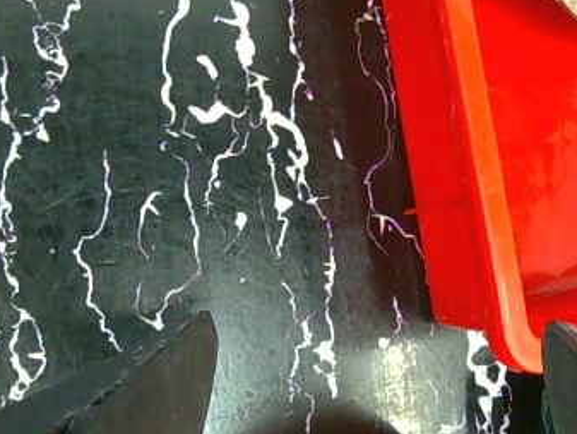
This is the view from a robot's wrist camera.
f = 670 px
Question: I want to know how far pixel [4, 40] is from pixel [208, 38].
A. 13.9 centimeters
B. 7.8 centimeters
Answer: B. 7.8 centimeters

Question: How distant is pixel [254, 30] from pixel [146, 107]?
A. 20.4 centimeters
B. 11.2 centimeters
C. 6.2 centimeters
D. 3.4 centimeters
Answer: C. 6.2 centimeters

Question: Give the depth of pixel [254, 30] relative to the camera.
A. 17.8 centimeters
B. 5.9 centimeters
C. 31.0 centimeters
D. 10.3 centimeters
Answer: C. 31.0 centimeters

